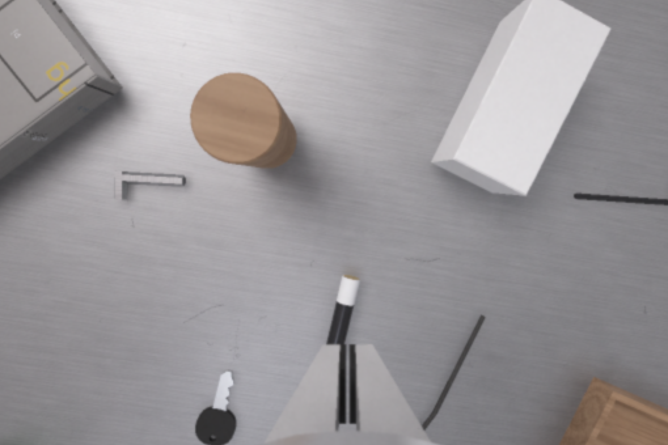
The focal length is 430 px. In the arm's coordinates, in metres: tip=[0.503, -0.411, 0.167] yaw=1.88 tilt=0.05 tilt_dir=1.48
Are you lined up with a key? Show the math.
Key: pixel (218, 416)
Where the gripper would land: (337, 274)
Error right in the image ≈ -0.069 m
Error up in the image ≈ -0.083 m
Image right, in the arm's axes = (cos(yaw), sin(yaw)) = (cos(1.88), sin(1.88)) = (-0.304, 0.953)
Image up, in the arm's axes = (-sin(yaw), cos(yaw)) = (-0.953, -0.304)
Move = error right * image right + error up * image up = -0.069 * (-0.304, 0.953) + (-0.083) * (-0.953, -0.304) = (0.100, -0.041) m
Goal = tip + move = (0.503, -0.411) + (0.100, -0.041) = (0.603, -0.452) m
Length of the move = sqrt(0.100^2 + (-0.041)^2) = 0.108 m
Lined up (within 0.02 m)? 0.108 >= 0.02, so no
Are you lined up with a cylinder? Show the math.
Cylinder: pixel (242, 122)
Where the gripper would land: (337, 274)
Error right in the image ≈ -0.035 m
Error up in the image ≈ 0.076 m
Image right, in the arm's axes = (cos(yaw), sin(yaw)) = (cos(1.88), sin(1.88)) = (-0.304, 0.953)
Image up, in the arm's axes = (-sin(yaw), cos(yaw)) = (-0.953, -0.304)
Move = error right * image right + error up * image up = -0.035 * (-0.304, 0.953) + 0.076 * (-0.953, -0.304) = (-0.062, -0.056) m
Goal = tip + move = (0.503, -0.411) + (-0.062, -0.056) = (0.441, -0.467) m
Length of the move = sqrt((-0.062)^2 + (-0.056)^2) = 0.084 m
Lined up (within 0.02 m)? 0.084 >= 0.02, so no
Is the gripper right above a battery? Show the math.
Battery: pixel (343, 309)
Where the gripper would land: (337, 274)
Error right in the image ≈ 0.004 m
Error up in the image ≈ -0.018 m
Image right, in the arm's axes = (cos(yaw), sin(yaw)) = (cos(1.88), sin(1.88)) = (-0.304, 0.953)
Image up, in the arm's axes = (-sin(yaw), cos(yaw)) = (-0.953, -0.304)
Move = error right * image right + error up * image up = 0.004 * (-0.304, 0.953) + (-0.018) * (-0.953, -0.304) = (0.016, 0.009) m
Goal = tip + move = (0.503, -0.411) + (0.016, 0.009) = (0.519, -0.402) m
Length of the move = sqrt(0.016^2 + 0.009^2) = 0.018 m
Lined up (within 0.02 m)? 0.018 < 0.02, so yes
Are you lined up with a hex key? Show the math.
Hex key: pixel (144, 179)
Where the gripper would land: (337, 274)
Error right in the image ≈ -0.103 m
Error up in the image ≈ 0.055 m
Image right, in the arm's axes = (cos(yaw), sin(yaw)) = (cos(1.88), sin(1.88)) = (-0.304, 0.953)
Image up, in the arm's axes = (-sin(yaw), cos(yaw)) = (-0.953, -0.304)
Move = error right * image right + error up * image up = -0.103 * (-0.304, 0.953) + 0.055 * (-0.953, -0.304) = (-0.021, -0.115) m
Goal = tip + move = (0.503, -0.411) + (-0.021, -0.115) = (0.482, -0.526) m
Length of the move = sqrt((-0.021)^2 + (-0.115)^2) = 0.117 m
Lined up (within 0.02 m)? 0.117 >= 0.02, so no
